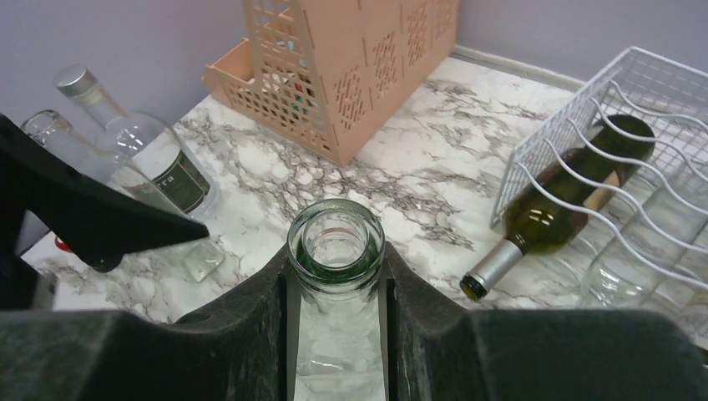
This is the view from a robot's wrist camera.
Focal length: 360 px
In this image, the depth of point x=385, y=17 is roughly 447 mm.
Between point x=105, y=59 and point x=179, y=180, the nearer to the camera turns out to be point x=179, y=180.
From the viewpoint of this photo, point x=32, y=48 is 478 mm away.
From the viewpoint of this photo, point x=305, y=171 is 544 mm away.
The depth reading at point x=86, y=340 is 33 mm.
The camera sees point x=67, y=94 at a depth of 348 mm.
